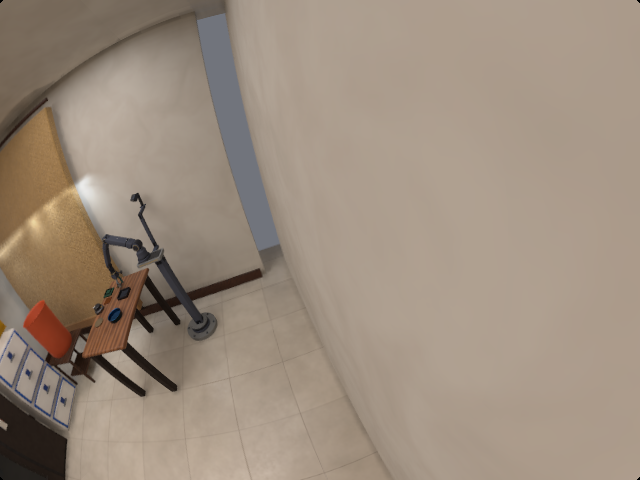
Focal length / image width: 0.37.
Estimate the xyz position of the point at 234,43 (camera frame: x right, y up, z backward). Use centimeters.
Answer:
(-64.9, 149.1, -130.7)

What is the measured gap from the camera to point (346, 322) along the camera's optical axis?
0.712 metres

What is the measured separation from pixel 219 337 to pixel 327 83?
7.912ft

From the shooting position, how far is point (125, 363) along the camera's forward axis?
1.828m

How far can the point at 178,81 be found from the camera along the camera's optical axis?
154.6 centimetres

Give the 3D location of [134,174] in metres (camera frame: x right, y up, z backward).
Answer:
(-1.795, 0.634, -1.775)

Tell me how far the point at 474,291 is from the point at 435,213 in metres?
0.078

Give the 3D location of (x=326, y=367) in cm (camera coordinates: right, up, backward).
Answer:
(5.2, -102.7, -174.6)

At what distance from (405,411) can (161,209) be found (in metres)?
2.521

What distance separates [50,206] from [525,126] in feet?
10.260

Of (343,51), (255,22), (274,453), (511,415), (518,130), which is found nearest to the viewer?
(518,130)

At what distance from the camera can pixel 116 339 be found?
1207 mm

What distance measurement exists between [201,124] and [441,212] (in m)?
2.274

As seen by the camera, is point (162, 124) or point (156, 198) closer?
point (162, 124)

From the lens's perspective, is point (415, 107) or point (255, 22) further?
point (255, 22)

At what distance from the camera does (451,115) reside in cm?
13.8

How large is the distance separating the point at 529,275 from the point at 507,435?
19.0 cm

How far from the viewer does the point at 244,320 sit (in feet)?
7.491

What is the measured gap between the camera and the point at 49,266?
149.9 cm

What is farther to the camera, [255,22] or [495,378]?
[255,22]

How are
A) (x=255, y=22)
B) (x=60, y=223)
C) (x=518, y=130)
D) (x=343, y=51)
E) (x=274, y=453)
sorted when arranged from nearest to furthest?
(x=518, y=130), (x=343, y=51), (x=255, y=22), (x=274, y=453), (x=60, y=223)

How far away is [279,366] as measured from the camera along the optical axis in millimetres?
1805

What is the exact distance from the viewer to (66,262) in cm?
160.5
